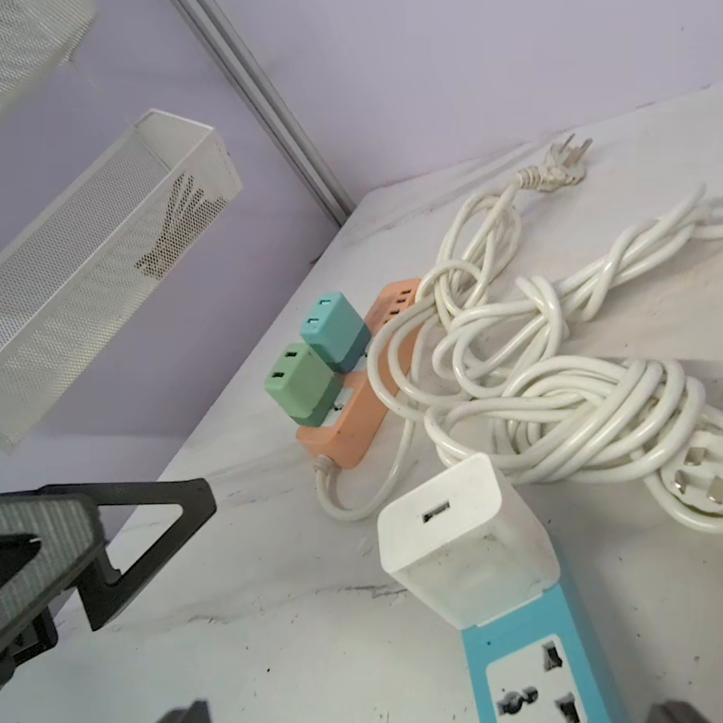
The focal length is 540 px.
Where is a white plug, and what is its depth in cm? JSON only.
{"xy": [465, 547], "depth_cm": 20.1}
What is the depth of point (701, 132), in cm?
40.0
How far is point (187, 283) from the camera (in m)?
0.666
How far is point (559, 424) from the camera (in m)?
0.315
